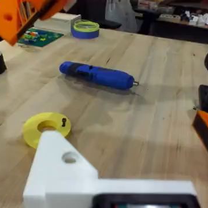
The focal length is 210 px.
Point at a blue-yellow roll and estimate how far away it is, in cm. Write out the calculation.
Location: (84, 26)
Edges: (70, 29), (99, 29)
Size in the image = 99 - 70 = 29 px
Physical size ≈ 12.0 cm
Depth = focal length * physical size / size in the image = 210 * 12.0 / 29 = 86.9 cm
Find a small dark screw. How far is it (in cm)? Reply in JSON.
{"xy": [64, 122], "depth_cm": 39.8}
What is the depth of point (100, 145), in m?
0.383
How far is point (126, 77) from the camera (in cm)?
51.7
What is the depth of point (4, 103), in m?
0.473
